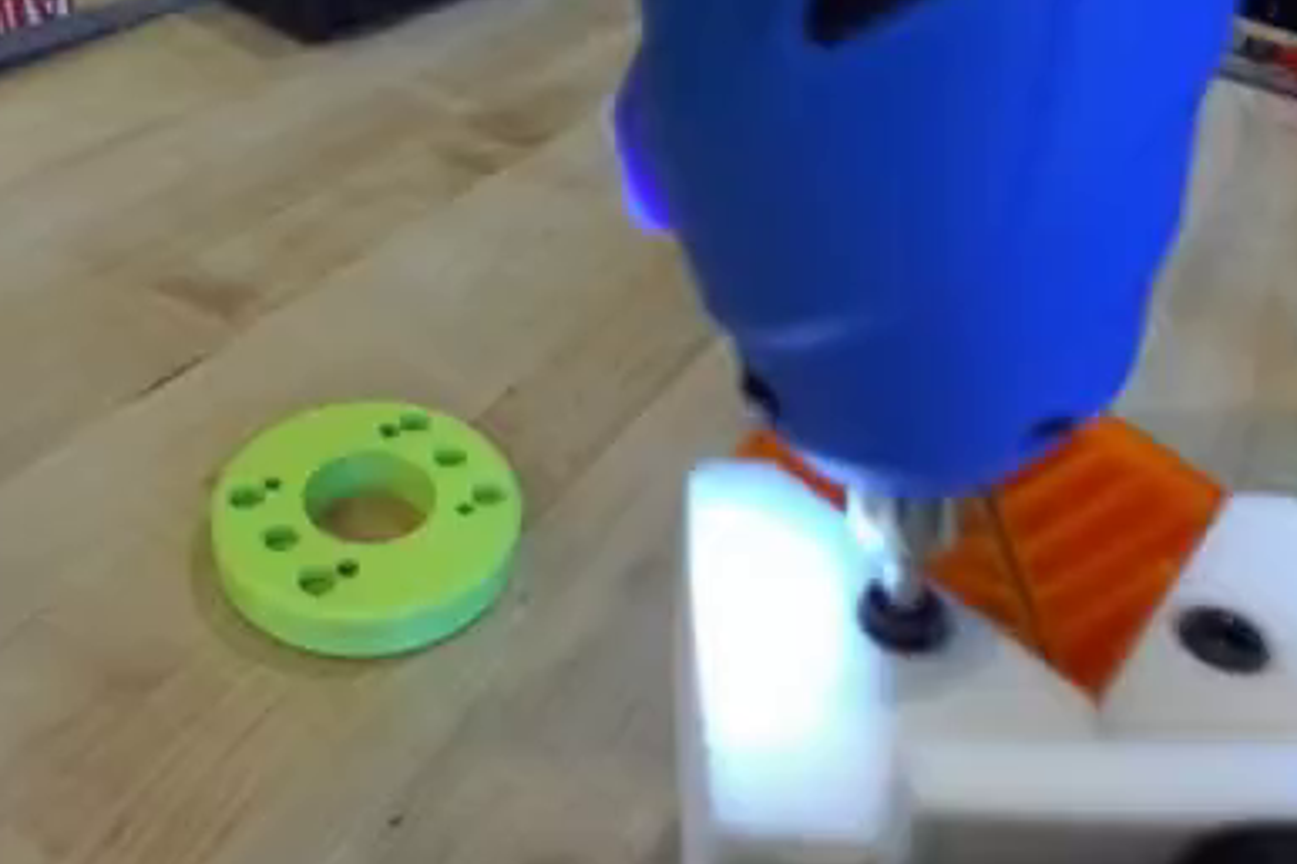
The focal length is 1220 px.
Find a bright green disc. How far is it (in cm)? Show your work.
Position in the image: (347, 596)
Endpoints: (213, 529), (519, 529)
Size in the image = 519 - 213 = 306 px
Actual size: about 8.5 cm
Depth = focal length * actual size / size in the image = 1220 * 8.5 / 306 = 33.9 cm
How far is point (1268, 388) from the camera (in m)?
0.500
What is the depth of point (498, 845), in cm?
29.7
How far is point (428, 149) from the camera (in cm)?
56.5
